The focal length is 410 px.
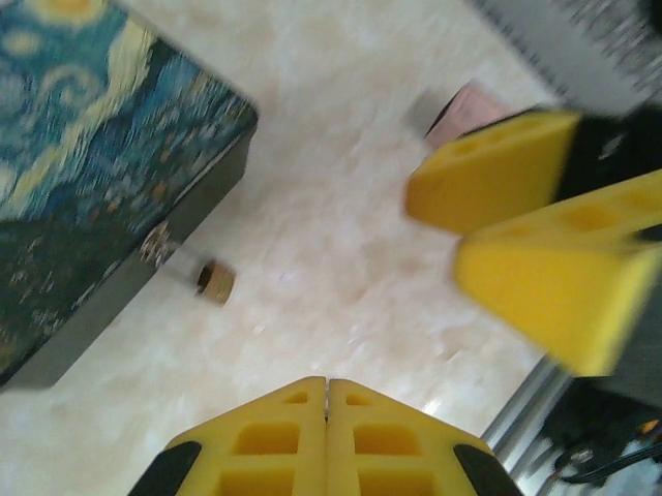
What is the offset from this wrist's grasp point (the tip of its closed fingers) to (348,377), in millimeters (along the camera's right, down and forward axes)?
(19, 71, 247)

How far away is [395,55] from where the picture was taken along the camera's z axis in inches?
18.65

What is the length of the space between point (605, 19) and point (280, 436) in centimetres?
65.2

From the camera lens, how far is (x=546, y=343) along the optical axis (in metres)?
0.091

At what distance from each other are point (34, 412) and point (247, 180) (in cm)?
23.8

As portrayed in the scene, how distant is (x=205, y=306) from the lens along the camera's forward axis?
32.7 centimetres

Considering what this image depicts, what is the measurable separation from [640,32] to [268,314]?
555 mm

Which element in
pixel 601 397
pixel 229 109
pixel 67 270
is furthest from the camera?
pixel 601 397

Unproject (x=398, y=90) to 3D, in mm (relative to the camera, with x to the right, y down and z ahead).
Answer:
(84, -182, 458)

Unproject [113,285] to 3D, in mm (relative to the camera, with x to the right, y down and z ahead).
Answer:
(-132, 21, 252)

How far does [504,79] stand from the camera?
51.4cm

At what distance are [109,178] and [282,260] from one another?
0.153m

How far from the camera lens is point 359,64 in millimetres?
455

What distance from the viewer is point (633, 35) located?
49.5cm

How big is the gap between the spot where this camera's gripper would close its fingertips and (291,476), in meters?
0.037

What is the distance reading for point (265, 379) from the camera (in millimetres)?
322

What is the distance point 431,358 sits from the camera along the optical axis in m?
0.366

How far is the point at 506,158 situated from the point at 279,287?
0.243 meters

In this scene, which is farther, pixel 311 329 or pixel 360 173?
pixel 360 173

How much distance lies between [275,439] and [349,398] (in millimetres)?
17

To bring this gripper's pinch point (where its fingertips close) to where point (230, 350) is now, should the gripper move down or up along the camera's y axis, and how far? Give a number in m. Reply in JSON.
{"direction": "down", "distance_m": 0.044}

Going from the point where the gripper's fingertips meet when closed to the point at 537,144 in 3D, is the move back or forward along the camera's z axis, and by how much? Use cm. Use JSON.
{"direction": "forward", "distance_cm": 4.2}

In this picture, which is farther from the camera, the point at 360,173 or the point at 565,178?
the point at 360,173

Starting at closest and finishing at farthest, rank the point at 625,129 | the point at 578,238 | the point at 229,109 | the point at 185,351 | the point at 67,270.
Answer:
1. the point at 578,238
2. the point at 625,129
3. the point at 67,270
4. the point at 229,109
5. the point at 185,351

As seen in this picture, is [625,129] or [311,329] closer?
[625,129]

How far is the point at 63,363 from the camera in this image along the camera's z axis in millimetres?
265

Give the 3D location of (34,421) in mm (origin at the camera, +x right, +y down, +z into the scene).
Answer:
(-197, 115, 273)
